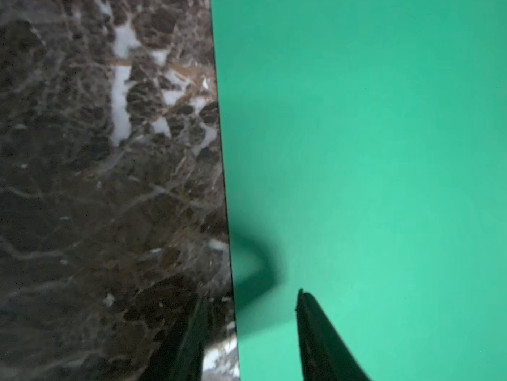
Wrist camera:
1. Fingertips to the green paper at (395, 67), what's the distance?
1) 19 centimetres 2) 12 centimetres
2) 12 centimetres
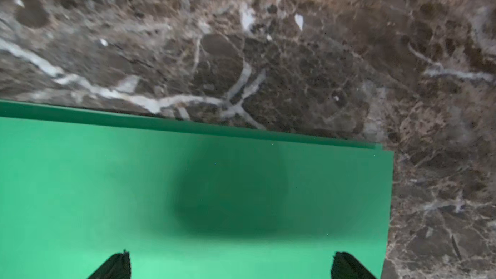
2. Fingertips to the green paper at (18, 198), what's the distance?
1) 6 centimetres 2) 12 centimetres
2) 12 centimetres
